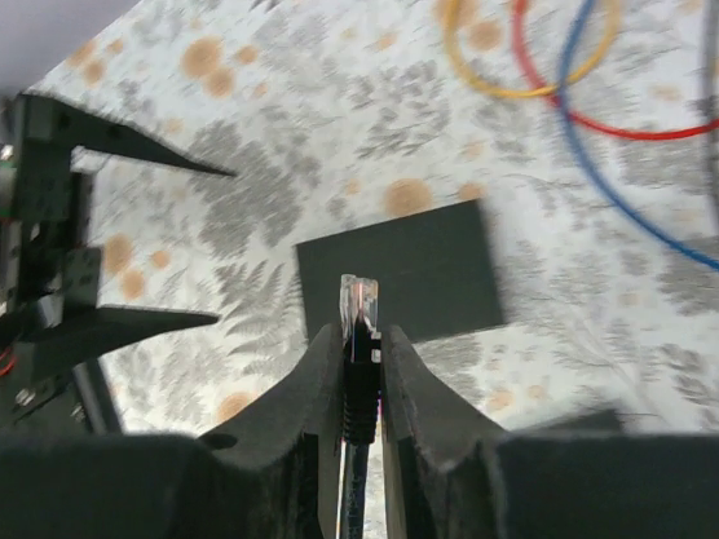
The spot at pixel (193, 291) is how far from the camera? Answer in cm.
53.1 cm
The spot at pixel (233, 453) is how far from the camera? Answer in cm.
6.9 cm
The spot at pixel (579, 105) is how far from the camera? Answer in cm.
44.4 cm
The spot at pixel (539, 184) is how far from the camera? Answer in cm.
44.3 cm
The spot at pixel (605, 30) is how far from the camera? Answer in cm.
44.8 cm
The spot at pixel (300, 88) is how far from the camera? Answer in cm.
53.3 cm
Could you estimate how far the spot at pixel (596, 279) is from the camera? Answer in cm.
41.7 cm
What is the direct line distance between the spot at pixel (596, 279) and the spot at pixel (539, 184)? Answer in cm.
8.7 cm
